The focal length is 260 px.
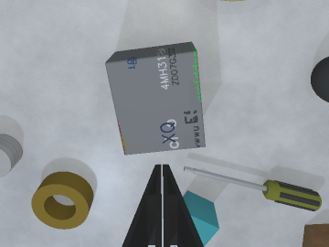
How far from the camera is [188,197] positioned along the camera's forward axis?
0.895 ft

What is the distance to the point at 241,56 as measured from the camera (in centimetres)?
21.4

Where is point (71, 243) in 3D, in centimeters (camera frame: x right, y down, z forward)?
(-10.9, 13.6, 31.9)

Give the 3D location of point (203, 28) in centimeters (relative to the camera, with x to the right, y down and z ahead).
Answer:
(3.2, -7.9, 20.3)

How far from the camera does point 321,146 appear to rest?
0.255 metres

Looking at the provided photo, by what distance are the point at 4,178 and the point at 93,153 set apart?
0.102 m

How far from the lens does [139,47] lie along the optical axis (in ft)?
0.693

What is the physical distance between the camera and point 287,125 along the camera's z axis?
24.5 centimetres

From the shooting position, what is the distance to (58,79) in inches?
8.86

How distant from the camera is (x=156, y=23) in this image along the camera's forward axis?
201 mm

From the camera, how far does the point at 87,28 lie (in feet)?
0.668

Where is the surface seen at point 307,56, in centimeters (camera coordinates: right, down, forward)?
(12.1, -5.8, 21.4)

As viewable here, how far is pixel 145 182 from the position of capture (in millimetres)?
277
